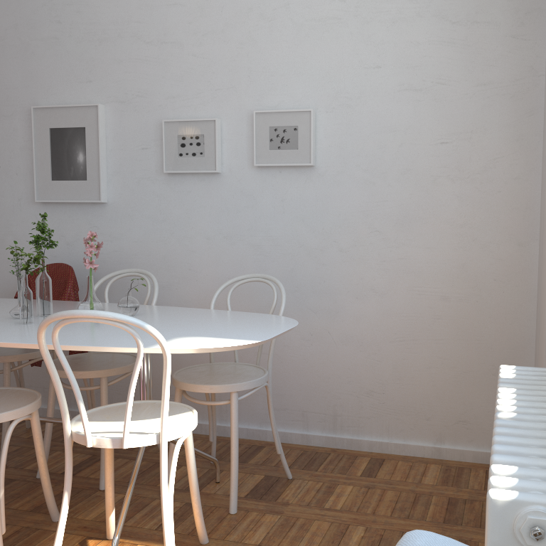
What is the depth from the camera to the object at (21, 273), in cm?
236.1
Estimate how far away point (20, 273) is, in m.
2.445
